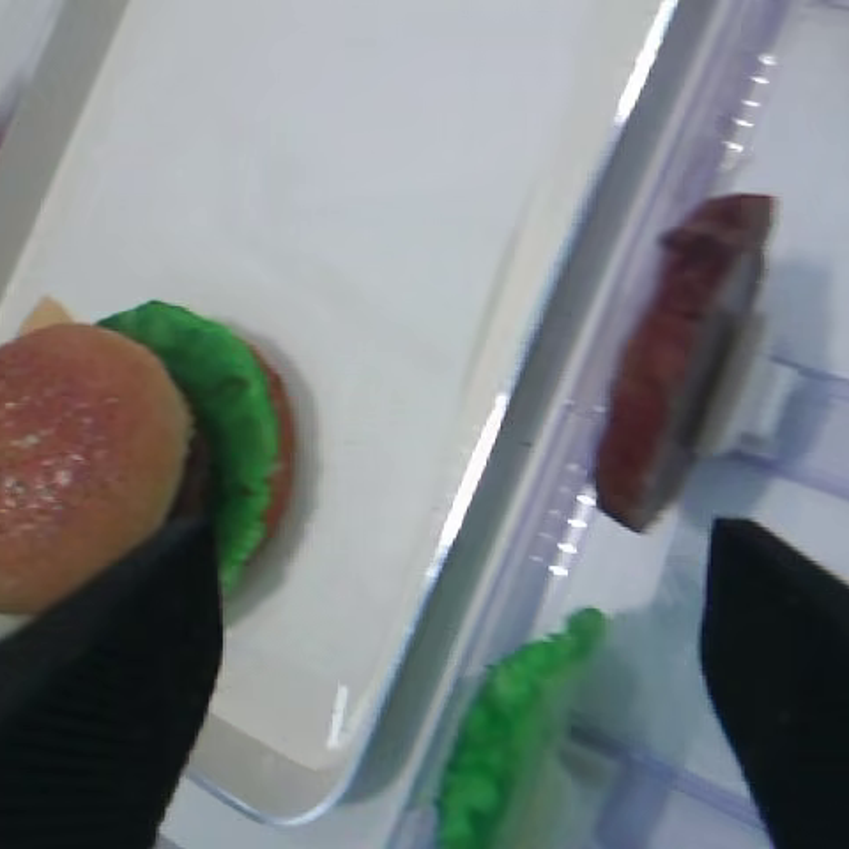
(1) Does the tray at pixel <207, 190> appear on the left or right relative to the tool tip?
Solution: left
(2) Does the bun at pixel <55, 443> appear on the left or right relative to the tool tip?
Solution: left
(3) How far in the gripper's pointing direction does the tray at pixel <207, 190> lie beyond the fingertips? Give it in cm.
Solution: 25.4cm
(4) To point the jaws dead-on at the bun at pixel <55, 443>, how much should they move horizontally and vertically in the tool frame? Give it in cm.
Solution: 12.2cm to the left and 4.1cm down
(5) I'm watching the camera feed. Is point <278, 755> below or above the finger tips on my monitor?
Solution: below
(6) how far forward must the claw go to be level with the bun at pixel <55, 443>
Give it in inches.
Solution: 5.3in
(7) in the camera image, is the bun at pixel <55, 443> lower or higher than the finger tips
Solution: higher
